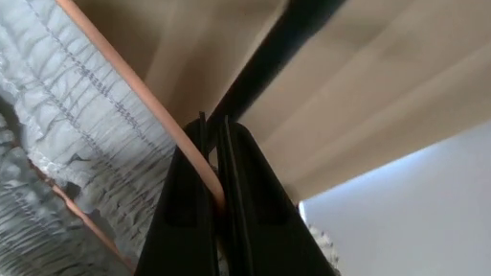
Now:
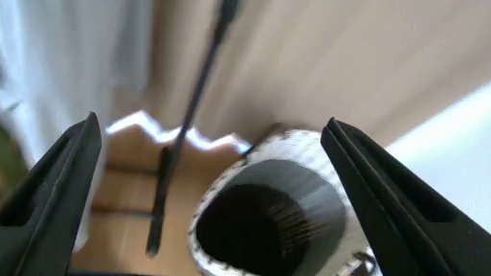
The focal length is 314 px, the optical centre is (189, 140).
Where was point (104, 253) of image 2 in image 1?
out of view
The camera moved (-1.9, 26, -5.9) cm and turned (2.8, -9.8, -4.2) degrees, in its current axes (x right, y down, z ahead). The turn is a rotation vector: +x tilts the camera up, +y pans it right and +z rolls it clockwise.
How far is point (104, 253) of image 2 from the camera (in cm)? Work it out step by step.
Same point in image 1: out of view, so can't triangulate
Estimated depth ≈ 96.4 cm
